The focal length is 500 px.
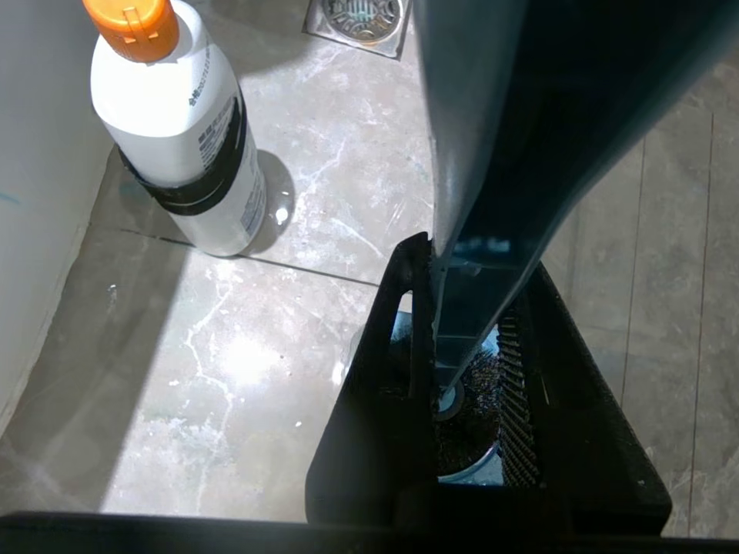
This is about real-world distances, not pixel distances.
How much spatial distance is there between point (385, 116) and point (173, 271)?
25.2cm

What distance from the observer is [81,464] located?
41.0 cm

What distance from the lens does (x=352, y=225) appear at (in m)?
0.479

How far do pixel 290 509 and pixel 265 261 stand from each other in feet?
0.717

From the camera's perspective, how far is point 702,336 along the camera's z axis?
0.476 meters

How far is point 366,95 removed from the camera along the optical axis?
0.505 metres

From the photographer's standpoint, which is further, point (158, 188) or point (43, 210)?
point (43, 210)

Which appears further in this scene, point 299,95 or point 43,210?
point 299,95

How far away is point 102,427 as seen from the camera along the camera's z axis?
1.367ft

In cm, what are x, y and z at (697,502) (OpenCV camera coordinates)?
(31.5, 21.7, 44.0)

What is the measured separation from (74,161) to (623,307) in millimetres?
503

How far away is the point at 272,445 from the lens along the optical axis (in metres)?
0.436

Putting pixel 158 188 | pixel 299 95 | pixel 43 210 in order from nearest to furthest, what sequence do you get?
1. pixel 158 188
2. pixel 43 210
3. pixel 299 95

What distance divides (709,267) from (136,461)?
579 millimetres

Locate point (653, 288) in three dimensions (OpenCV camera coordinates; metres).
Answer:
(0.292, 0.012, 0.480)

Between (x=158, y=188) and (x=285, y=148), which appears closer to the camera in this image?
(x=158, y=188)

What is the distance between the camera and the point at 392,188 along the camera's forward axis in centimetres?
49.2

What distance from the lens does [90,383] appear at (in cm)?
42.0

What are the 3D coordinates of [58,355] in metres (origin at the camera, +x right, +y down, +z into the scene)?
(-0.251, 0.064, 0.419)

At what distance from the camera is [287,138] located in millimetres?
479

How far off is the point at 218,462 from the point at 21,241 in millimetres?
225

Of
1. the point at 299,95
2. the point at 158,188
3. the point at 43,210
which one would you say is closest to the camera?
the point at 158,188

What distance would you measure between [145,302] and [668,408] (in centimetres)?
49.7
